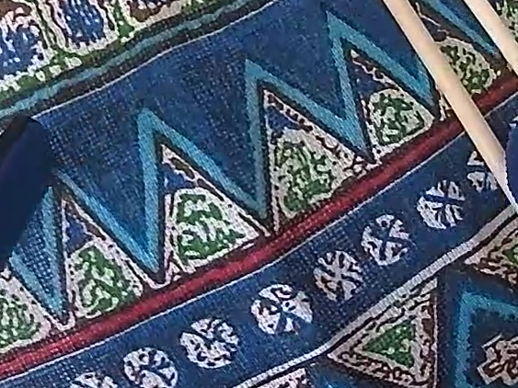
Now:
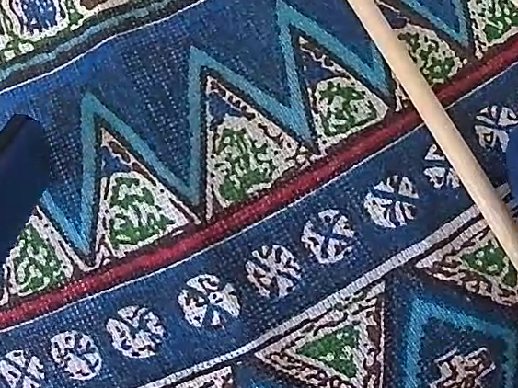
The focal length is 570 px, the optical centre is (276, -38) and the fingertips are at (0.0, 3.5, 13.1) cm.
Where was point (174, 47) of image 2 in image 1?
[229, 60]
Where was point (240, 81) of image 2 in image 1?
[296, 94]
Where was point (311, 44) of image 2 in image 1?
[362, 57]
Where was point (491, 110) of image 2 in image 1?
out of view
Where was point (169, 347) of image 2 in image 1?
[244, 354]
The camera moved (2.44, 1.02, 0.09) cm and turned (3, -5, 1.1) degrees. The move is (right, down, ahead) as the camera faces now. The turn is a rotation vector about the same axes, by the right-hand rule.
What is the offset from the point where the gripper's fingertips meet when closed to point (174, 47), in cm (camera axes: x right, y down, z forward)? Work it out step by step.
Same point in image 1: (229, 60)
Lens distortion: small
Without the rotation = (229, 60) rotated by (-3, 5, -1.1) degrees = (281, 91)
Disparity in x = 281 - 174 = 107 px
Pixels from centre = 281 - 276 = 5 px
Depth = (focal length * move right - pixels from centre * move ahead) / disparity = (570 * 2.44 - 5 * 0.09) / 107 = (1390.8 - 0.45) / 107 = 1390.35 / 107 = 13.0 cm
Right of the camera = (x - centre x) * depth / focal length = (174 - 276) * 13.0 / 570 = -2.3 cm
Down from the camera = (y - centre y) * depth / focal length = (47 - (-38)) * 13.0 / 570 = 1.9 cm
From the fingertips = (right, down, depth) - fingertips = (-2.3, 1.9, 13.0) - (0.0, 3.5, 13.1) = (-2.3, -1.6, -0.1) cm
Between the fingers? maybe
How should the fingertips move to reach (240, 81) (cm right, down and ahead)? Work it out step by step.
Same point in image 1: (296, 94)
Lens distortion: small
Without the rotation = (296, 94) rotated by (-3, 5, -1.1) degrees = (350, 126)
Disparity in x = 350 - 240 = 110 px
Pixels from centre = 350 - 276 = 74 px
Depth = (focal length * move right - pixels from centre * move ahead) / disparity = (570 * 2.44 - 74 * 0.09) / 110 = (1390.8 - 6.66) / 110 = 1384.14 / 110 = 12.6 cm
Right of the camera = (x - centre x) * depth / focal length = (240 - 276) * 12.6 / 570 = -0.8 cm
Down from the camera = (y - centre y) * depth / focal length = (81 - (-38)) * 12.6 / 570 = 2.6 cm
From the fingertips = (right, down, depth) - fingertips = (-0.8, 2.6, 12.6) - (0.0, 3.5, 13.1) = (-0.8, -0.9, -0.5) cm
Between the fingers? yes
